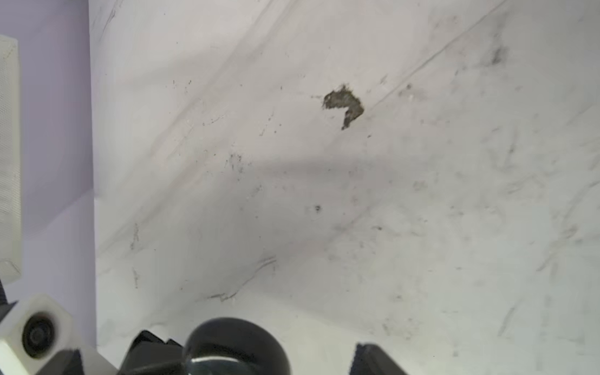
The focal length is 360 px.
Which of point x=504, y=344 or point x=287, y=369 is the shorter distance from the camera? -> point x=287, y=369
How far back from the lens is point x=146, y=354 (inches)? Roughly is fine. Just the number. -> 8
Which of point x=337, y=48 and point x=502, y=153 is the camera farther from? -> point x=337, y=48
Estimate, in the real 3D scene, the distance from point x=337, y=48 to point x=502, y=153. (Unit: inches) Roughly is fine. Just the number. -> 5
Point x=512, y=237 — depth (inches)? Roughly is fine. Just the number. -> 8
